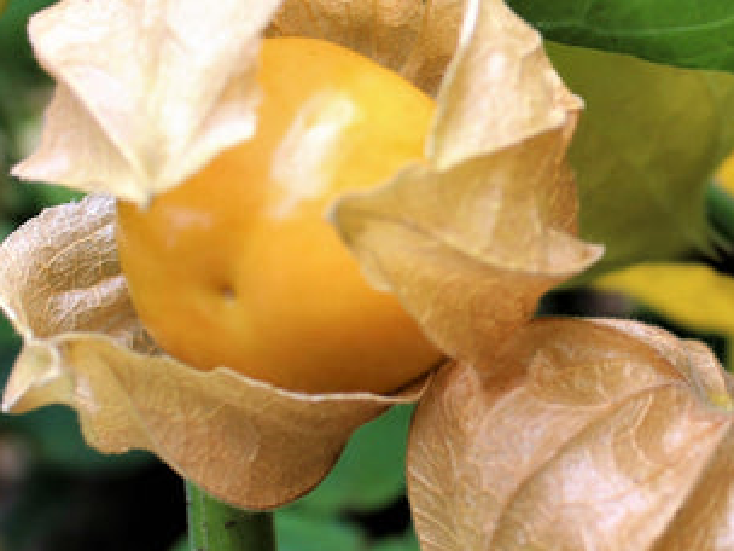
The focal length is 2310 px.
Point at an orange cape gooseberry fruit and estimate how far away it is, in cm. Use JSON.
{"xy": [281, 233], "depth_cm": 12.5}
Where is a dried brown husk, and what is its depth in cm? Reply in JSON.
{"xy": [201, 105], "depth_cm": 12.2}
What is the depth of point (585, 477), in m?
0.128
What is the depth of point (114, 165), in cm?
12.4
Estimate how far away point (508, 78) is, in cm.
12.6
